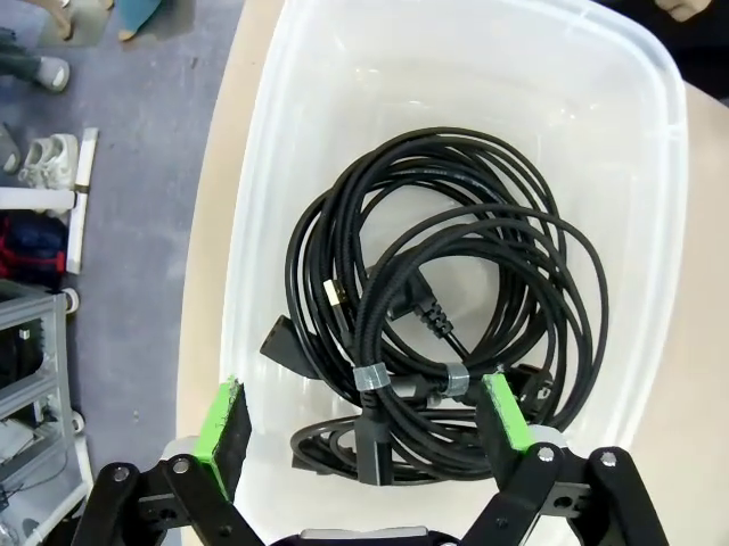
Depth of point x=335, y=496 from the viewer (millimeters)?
318 mm
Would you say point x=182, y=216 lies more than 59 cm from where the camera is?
yes
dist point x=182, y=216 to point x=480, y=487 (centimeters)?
113.1 cm
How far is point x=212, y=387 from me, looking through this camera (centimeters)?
30.6 cm
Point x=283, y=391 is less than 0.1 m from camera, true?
no
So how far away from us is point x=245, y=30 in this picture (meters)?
0.267 m
